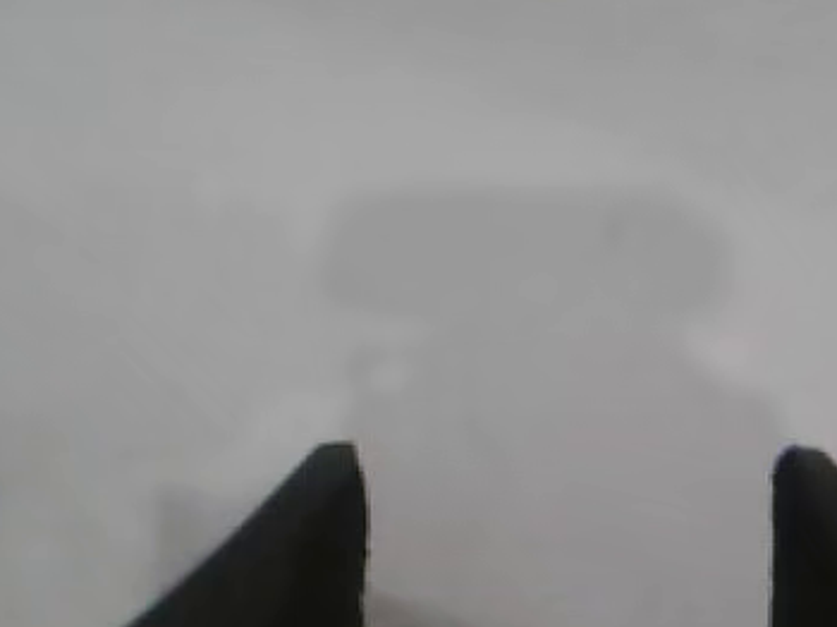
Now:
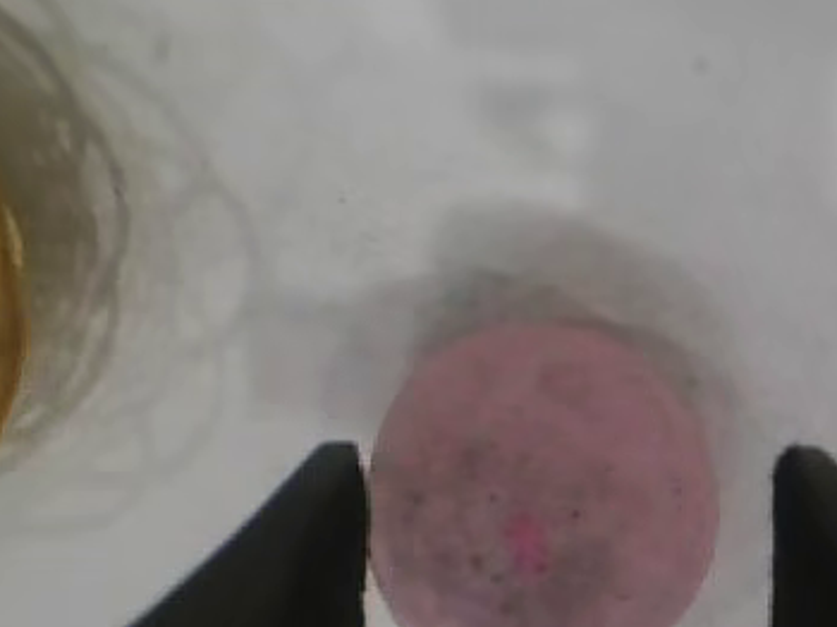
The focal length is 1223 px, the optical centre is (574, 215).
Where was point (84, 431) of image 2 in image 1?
out of view
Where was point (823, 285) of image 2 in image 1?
[590, 606]
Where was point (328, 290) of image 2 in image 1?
out of view
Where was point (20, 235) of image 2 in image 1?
out of view
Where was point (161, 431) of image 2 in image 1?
out of view
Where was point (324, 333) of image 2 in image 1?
out of view
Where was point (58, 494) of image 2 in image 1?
out of view
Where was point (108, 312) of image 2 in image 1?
out of view
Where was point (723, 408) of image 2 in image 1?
out of view
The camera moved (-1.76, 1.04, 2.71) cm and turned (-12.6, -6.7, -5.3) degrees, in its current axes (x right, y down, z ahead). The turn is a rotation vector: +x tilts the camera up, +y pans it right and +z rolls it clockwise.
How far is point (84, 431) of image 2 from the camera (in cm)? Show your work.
In image 1: out of view, so can't triangulate
Depth by eye ≈ 23.6 cm
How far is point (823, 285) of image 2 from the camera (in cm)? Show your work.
In image 1: (590, 606)
Lens distortion: small
With the camera's turn undone = (590, 606) rotated by (12.6, 6.7, 5.3) degrees = (708, 333)
Shift in x = 708 - 823 = -115 px
Pixels from centre = 708 - 574 = 134 px
Depth = (focal length × move right - pixels from centre × move ahead) / shift = (1223 × (-1.76) - 134 × 2.71) / (-115) = (-2152.48 - 363.14) / (-115) = -2515.62 / (-115) = 21.9 cm
